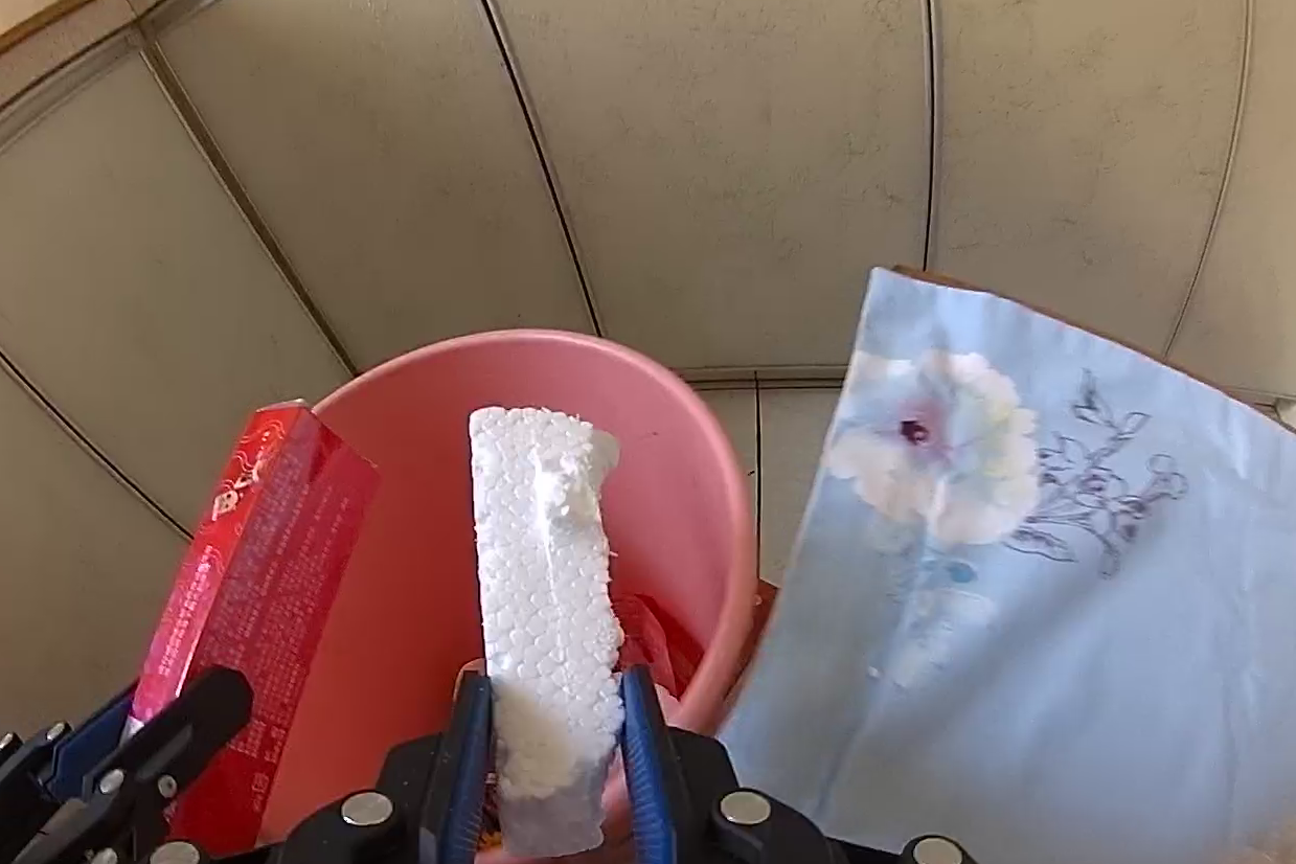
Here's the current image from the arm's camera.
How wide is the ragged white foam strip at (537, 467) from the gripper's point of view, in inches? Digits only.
1.0
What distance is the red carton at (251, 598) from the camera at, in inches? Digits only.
6.4
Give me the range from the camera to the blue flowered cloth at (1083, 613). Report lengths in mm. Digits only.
146
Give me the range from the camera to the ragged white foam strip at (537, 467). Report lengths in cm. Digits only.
14.4
